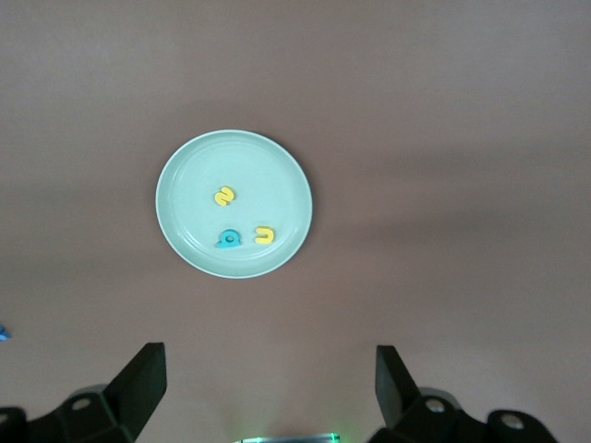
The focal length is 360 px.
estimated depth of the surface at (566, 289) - 53.7 centimeters
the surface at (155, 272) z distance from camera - 51.1 centimeters
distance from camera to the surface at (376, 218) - 49.2 centimeters
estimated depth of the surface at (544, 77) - 43.6 centimeters
